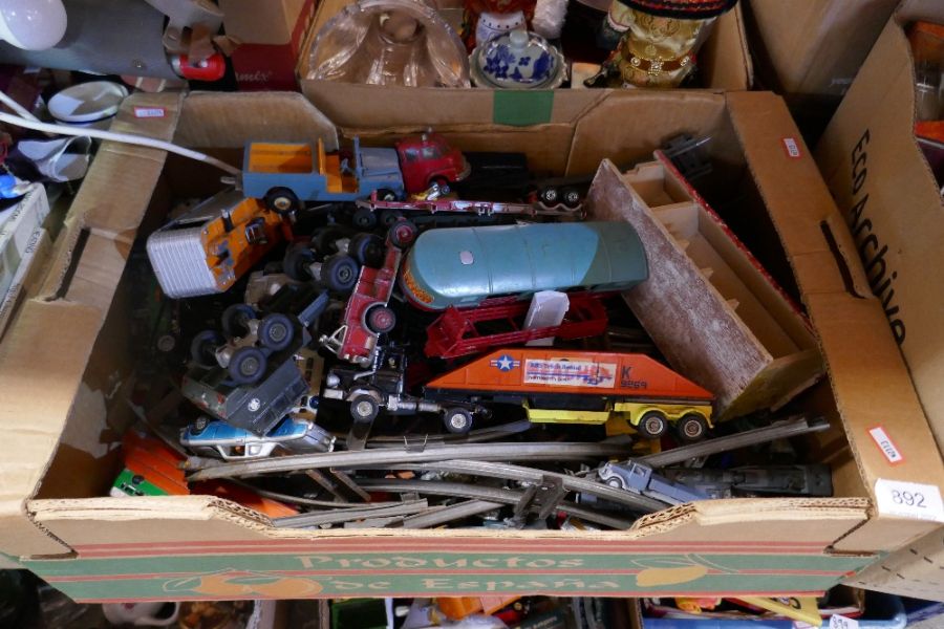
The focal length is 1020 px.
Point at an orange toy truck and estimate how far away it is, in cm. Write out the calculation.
Location: (581, 390)
Opposite edges: (430, 382), (709, 405)
Apparent span = √((709 - 430)² + (405 - 382)²) = 280 px
Real span ≈ 18.2 cm
Distance = focal length · real span / apparent span = 1020 · 18.2 / 280 = 66.3 cm
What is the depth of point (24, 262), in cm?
64.7
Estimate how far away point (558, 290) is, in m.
0.680
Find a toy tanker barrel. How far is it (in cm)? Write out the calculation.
Location: (520, 261)
Opposite edges: (403, 272), (644, 251)
Apparent span = √((644 - 403)² + (272 - 251)²) = 242 px
Real span ≈ 15.9 cm
Distance = focal length · real span / apparent span = 1020 · 15.9 / 242 = 67.0 cm
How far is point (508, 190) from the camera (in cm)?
77.6
